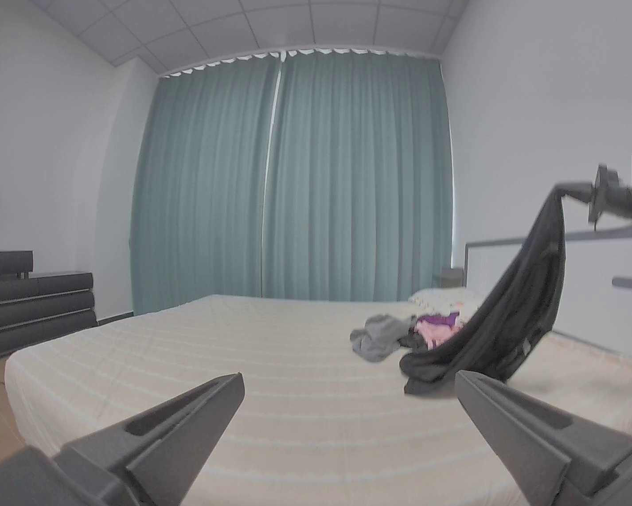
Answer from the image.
Give me the direct distance from the surface at (146,307) to the surface at (447,303).
A) 2.86 m B) 9.55 m C) 6.39 m D) 4.28 m

A)

Is the surface at (222,312) located more distant from the camera compared to the surface at (436,468)?
A) No B) Yes

B)

What's the camera's distance to the surface at (511,171)?
A) 1.01 m B) 0.47 m C) 2.18 m

A)

Which lies at a shorter distance from the camera: the surface at (447,303) or the surface at (274,90)?
A) the surface at (274,90) B) the surface at (447,303)

B)

Can you estimate how far the surface at (319,217) is from the surface at (222,312)?
A) 1.70 m B) 1.13 m

B)

Camera distance of the surface at (146,307)?
A) 2.23 m B) 1.21 m

A)

Give me the depth of the surface at (319,217).
A) 1.05 m B) 3.71 m C) 1.98 m

C)

So how far is the surface at (511,171) from the surface at (436,468)?
A) 0.81 m B) 1.49 m

B)

